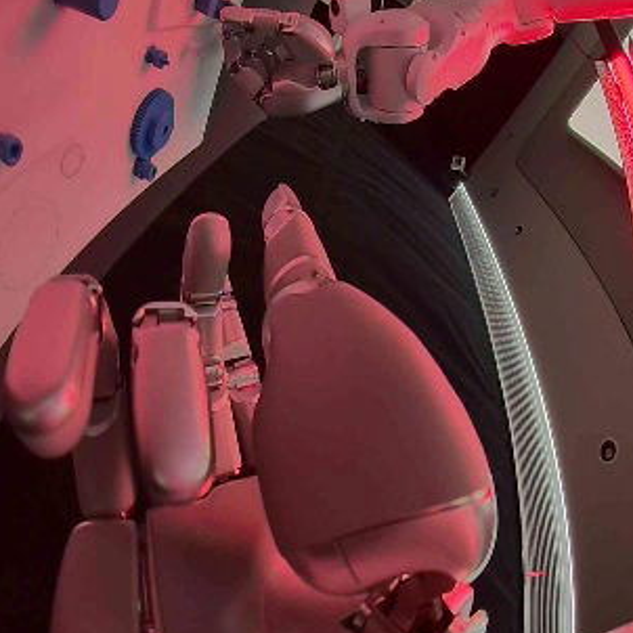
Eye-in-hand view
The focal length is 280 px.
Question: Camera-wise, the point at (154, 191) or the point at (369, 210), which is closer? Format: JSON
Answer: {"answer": "point at (154, 191)"}

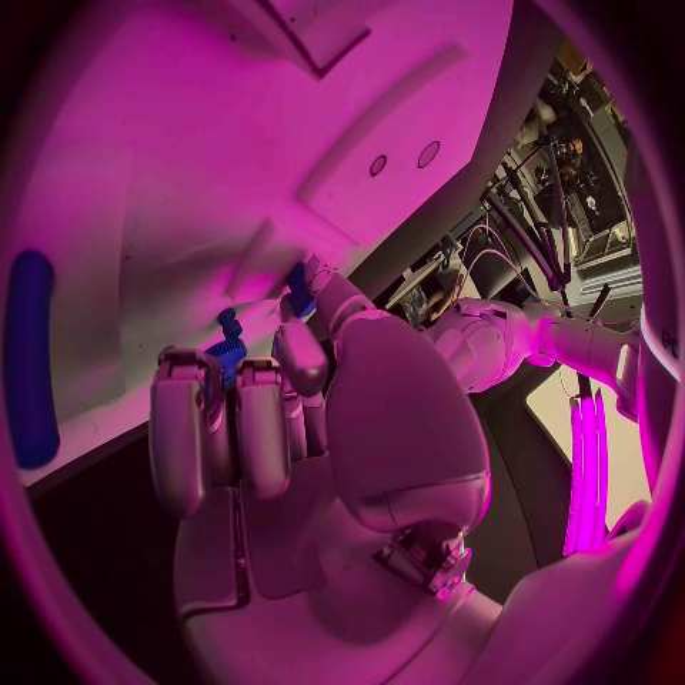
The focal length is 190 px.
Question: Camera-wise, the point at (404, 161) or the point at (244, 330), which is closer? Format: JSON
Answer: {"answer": "point at (404, 161)"}

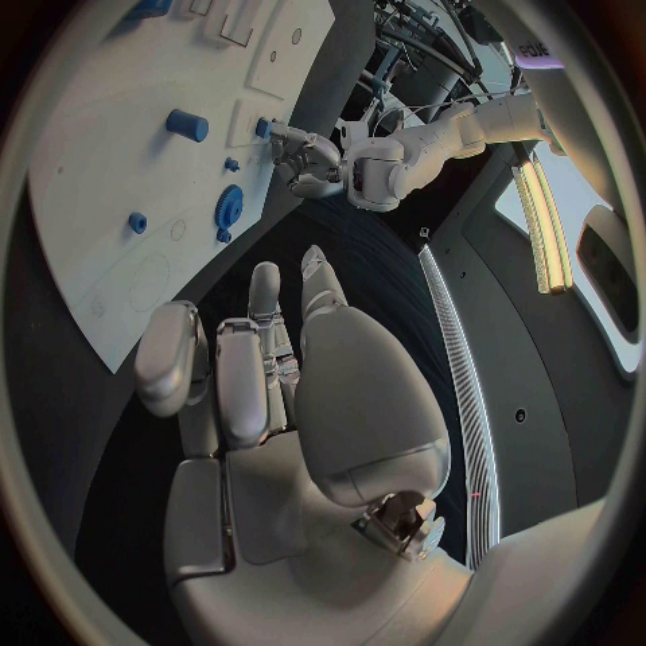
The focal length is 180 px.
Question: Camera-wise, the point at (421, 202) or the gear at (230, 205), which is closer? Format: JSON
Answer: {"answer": "gear at (230, 205)"}

